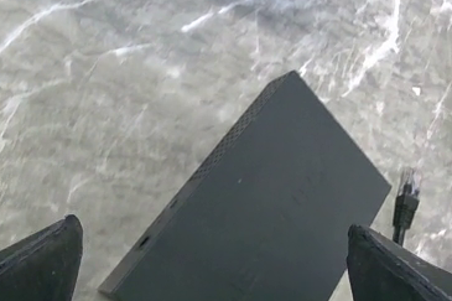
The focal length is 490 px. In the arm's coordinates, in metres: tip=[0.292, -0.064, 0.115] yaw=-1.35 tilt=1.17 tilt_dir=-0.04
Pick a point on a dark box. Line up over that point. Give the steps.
Dark box: pixel (232, 276)
Spot straight below the gripper: (109, 250)
Offset right in the image: about 0.054 m
Offset up in the image: about -0.012 m
Image right, in the arm's axes = (cos(yaw), sin(yaw)) = (cos(-1.35), sin(-1.35)) = (0.219, -0.976)
Image up, in the arm's axes = (-sin(yaw), cos(yaw)) = (0.976, 0.219)
Move = offset right * image right + offset up * image up = 0.054 * (0.219, -0.976) + (-0.012) * (0.976, 0.219) = (0.000, -0.055) m
Goal = tip + move = (0.292, -0.064) + (0.000, -0.055) = (0.292, -0.119) m
Length of the move = sqrt(0.000^2 + (-0.055)^2) = 0.055 m
Lined up before the move (within 0.02 m)? 0.055 >= 0.02, so no
